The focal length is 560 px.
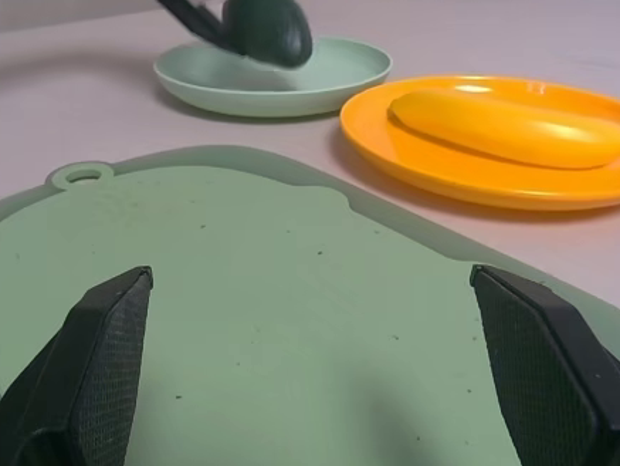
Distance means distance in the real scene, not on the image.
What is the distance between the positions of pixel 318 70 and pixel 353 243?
0.257 meters

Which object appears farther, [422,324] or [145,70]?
[145,70]

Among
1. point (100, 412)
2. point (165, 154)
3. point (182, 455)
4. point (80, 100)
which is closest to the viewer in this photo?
point (100, 412)

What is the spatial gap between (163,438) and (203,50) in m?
0.392

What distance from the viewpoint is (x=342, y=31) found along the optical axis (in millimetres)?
627

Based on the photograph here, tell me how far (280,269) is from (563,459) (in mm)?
173

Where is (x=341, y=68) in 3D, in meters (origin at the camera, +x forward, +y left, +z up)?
(0.480, -0.026, 0.138)

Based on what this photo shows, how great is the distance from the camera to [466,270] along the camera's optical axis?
10.00 inches

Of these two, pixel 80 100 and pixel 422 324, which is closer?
pixel 422 324

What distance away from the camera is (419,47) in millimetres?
571

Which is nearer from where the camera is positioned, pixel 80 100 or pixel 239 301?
pixel 239 301

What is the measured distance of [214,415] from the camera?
0.590ft

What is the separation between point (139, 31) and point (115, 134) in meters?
0.304

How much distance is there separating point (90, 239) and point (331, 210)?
123 millimetres

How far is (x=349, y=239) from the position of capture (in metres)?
0.274

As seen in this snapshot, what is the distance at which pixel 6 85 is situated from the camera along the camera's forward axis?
0.465m

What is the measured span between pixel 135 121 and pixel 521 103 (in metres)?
0.276

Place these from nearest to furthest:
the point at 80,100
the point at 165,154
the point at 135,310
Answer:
1. the point at 135,310
2. the point at 165,154
3. the point at 80,100

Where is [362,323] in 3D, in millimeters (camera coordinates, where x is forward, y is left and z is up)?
(222, -20, -36)

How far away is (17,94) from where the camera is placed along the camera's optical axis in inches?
17.62

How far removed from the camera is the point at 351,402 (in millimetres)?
187

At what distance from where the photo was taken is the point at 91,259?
251 mm

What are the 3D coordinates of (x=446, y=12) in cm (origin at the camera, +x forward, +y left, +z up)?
(72.4, -17.0, 27.7)
